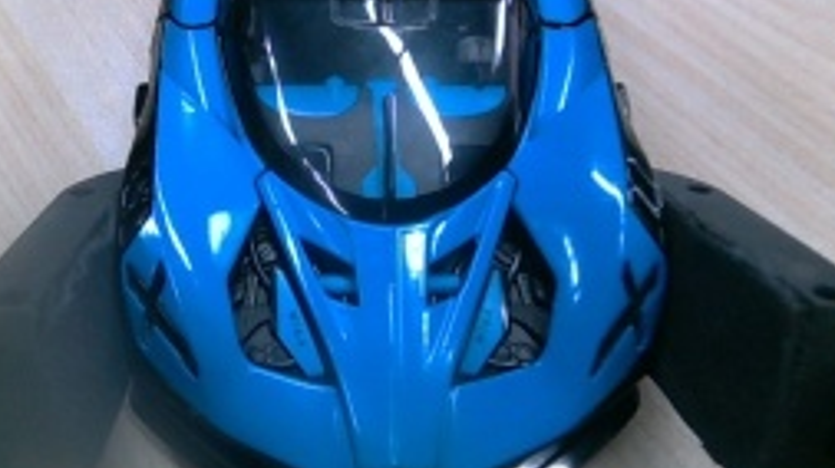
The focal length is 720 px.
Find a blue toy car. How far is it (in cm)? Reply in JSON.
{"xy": [391, 212], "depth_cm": 8.8}
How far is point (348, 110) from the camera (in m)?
0.093
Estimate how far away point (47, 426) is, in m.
0.063
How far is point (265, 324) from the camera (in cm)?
8.4
